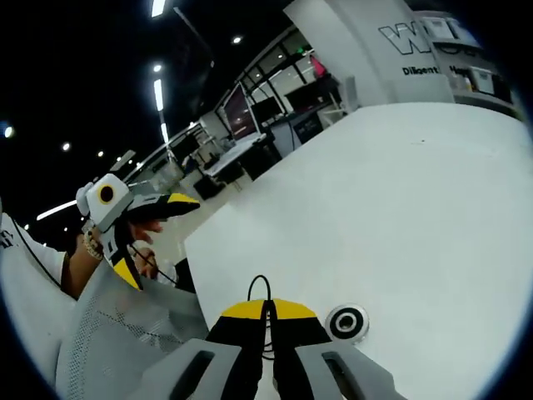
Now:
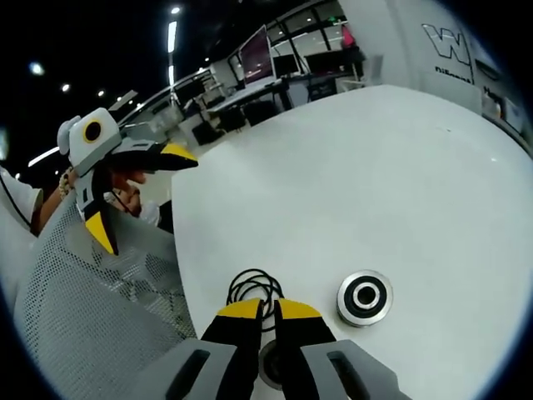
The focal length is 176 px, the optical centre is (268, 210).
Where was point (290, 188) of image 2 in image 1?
[285, 244]
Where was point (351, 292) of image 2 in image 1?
[334, 321]
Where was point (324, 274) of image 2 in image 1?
[317, 311]
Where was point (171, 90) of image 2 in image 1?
[167, 147]
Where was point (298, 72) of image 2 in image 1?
[282, 113]
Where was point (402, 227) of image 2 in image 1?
[380, 259]
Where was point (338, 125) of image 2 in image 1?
[322, 171]
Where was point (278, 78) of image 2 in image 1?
[262, 133]
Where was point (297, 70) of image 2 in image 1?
[281, 111]
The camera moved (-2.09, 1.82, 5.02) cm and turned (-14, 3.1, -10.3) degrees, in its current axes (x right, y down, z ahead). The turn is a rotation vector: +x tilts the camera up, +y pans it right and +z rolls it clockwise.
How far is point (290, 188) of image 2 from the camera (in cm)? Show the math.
Same point in image 1: (285, 244)
Lens distortion: small
Without the rotation = (285, 244) rotated by (14, -3.1, 10.3) degrees = (273, 202)
Parallax in x = 273 - 290 = -17 px
Pixels from centre = 273 - 268 = 5 px
Depth = (focal length · move right - pixels from centre · move ahead) / parallax = (176 · (-2.09) - 5 · 5.02) / (-17) = (-367.84 - 25.1) / (-17) = -392.94 / (-17) = 23.1 cm
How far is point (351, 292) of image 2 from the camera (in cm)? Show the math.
Same point in image 1: (334, 321)
Lens distortion: too large to triangulate
Depth ≈ 10.2 cm
